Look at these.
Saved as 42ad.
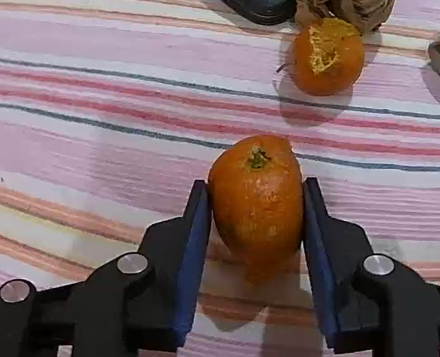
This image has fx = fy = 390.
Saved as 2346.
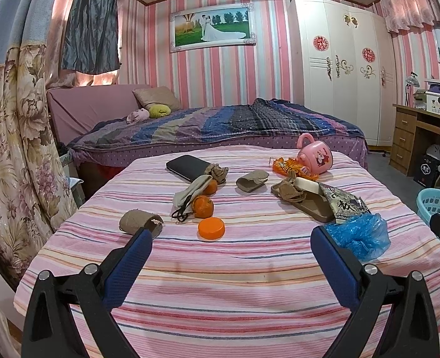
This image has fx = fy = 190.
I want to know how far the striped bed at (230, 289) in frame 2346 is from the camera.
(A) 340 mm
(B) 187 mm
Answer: B
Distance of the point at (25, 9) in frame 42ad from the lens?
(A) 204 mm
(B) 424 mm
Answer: A
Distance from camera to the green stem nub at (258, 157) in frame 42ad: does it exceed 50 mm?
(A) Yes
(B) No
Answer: A
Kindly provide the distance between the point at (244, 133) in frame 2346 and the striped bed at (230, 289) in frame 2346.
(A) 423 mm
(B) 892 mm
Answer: B
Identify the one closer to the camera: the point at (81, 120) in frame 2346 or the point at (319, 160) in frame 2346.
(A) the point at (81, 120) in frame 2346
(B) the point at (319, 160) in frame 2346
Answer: B
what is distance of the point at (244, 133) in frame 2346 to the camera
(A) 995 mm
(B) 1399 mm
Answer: A
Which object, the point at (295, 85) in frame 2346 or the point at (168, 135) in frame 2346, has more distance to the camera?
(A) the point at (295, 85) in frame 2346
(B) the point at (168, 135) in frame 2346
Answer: A
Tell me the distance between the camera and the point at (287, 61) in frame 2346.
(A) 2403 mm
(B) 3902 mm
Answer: A
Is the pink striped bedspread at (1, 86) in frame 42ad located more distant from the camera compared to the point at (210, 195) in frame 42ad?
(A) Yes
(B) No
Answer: A
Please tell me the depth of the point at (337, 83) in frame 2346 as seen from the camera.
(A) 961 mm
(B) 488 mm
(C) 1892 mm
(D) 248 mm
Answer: C
